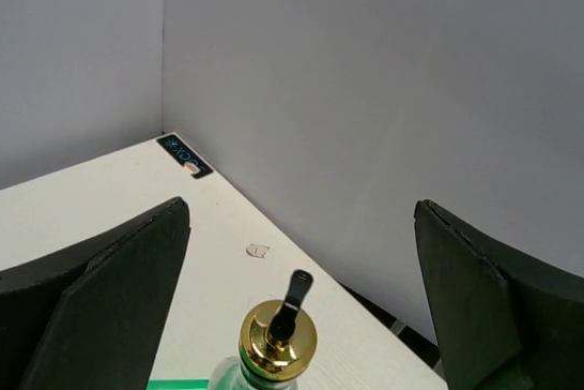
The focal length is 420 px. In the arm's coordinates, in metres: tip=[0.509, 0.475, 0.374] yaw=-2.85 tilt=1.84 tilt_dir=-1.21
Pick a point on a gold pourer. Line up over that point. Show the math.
Gold pourer: at (279, 334)
Where the gripper would land: (269, 310)
Error right in the image ≈ 0.004 m
Error up in the image ≈ -0.017 m
Image right, in the arm's axes = (cos(yaw), sin(yaw)) = (cos(-2.85), sin(-2.85)) = (-0.958, -0.287)
Image up, in the arm's axes = (-sin(yaw), cos(yaw)) = (0.287, -0.958)
Move = error right × image right + error up × image up = 0.004 × (-0.958, -0.287) + (-0.017) × (0.287, -0.958) = (-0.009, 0.015) m
New position = tip + move = (0.509, 0.475) + (-0.009, 0.015) = (0.500, 0.490) m
Length of the move = √((-0.009)² + 0.015²) = 0.017 m
Lined up to begin with (within 0.02 m)? 0.017 < 0.02, so yes
